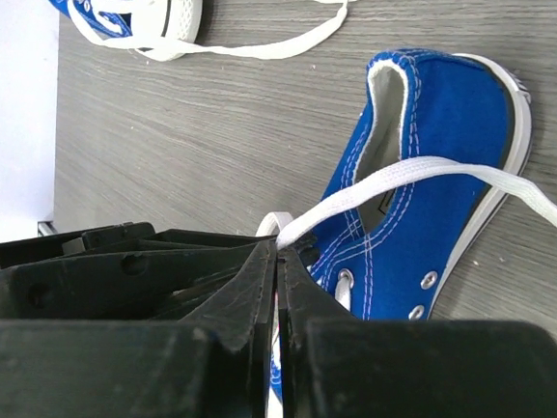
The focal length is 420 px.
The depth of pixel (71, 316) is 13.1 cm.
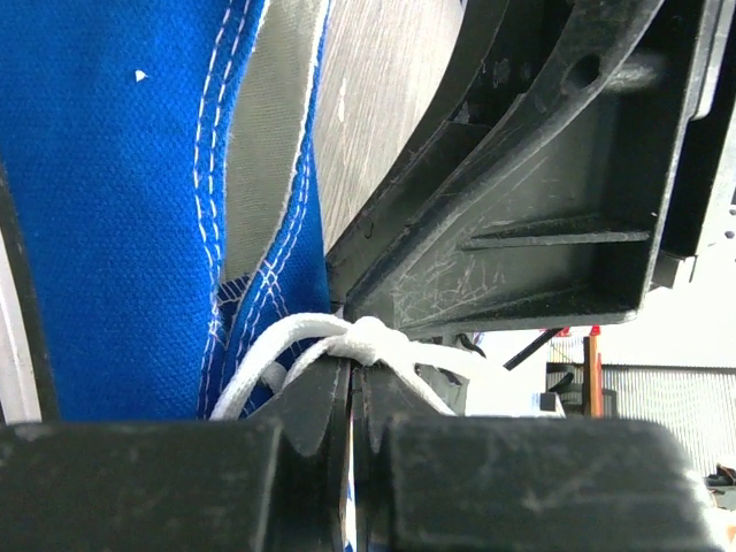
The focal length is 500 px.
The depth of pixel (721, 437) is 328.7 cm.
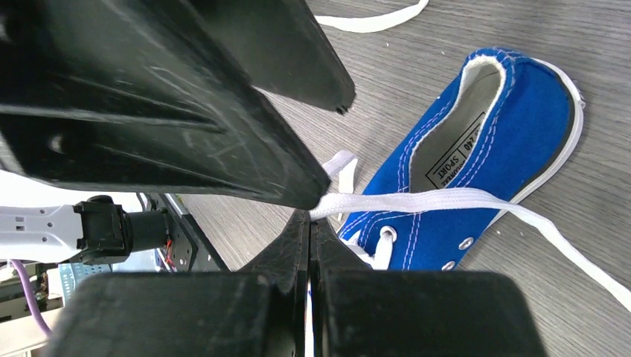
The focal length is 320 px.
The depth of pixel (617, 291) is 14.9 cm.
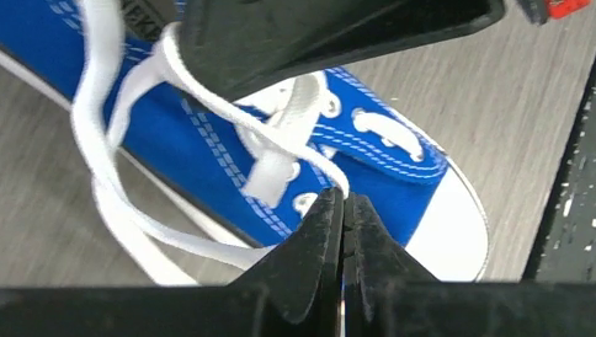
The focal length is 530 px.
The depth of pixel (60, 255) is 20.9 cm.
